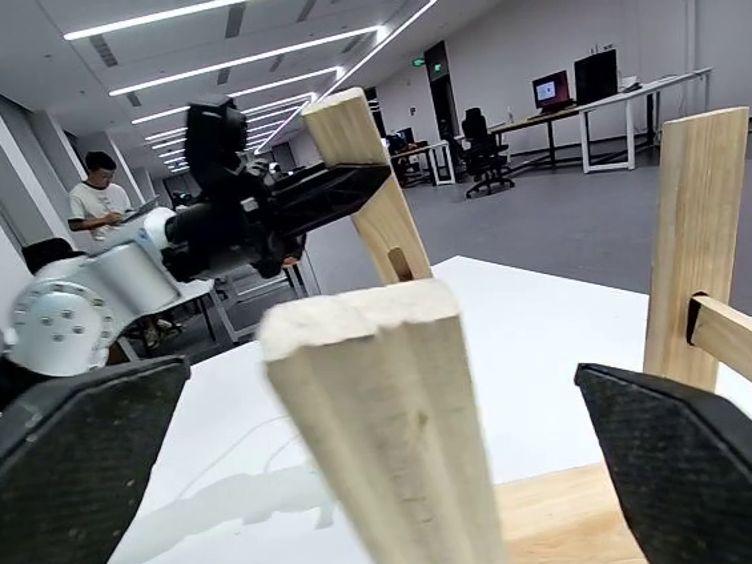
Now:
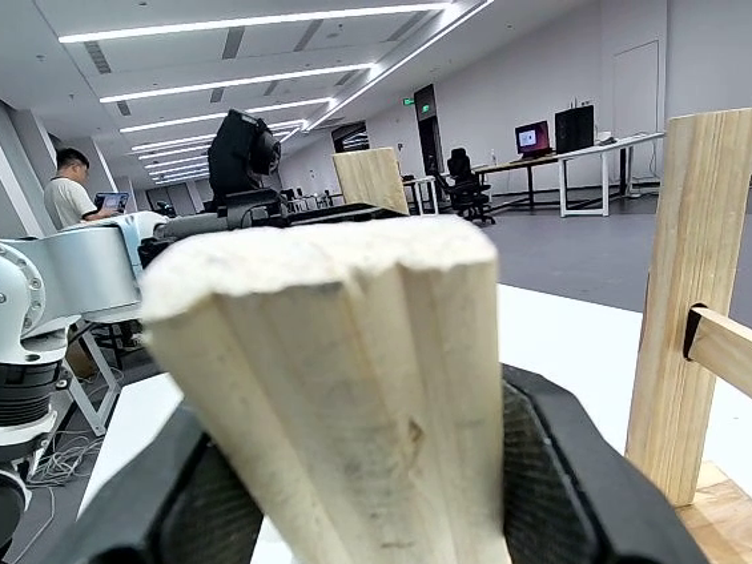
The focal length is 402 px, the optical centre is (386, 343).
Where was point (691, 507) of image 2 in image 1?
hidden
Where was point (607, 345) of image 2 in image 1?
[597, 334]
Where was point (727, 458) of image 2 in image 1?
hidden
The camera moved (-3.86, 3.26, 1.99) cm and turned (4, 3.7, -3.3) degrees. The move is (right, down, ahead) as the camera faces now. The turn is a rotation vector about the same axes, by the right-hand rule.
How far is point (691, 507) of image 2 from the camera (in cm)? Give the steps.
In image 1: hidden, so can't triangulate
Depth ≈ 23.3 cm
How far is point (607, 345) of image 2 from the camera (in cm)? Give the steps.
In image 1: (597, 334)
Lens distortion: small
Corrected for the turn = (597, 334) rotated by (-4, -3.7, 3.3) degrees = (565, 373)
Parallax in x = 565 − 607 = -42 px
Pixels from centre = 565 − 386 = 179 px
Depth = (focal length × move right − pixels from centre × move ahead) / parallax = (402 × (-3.86) − 179 × 1.99) / (-42) = (-1551.72 − 356.21) / (-42) = -1907.93 / (-42) = 45.4 cm
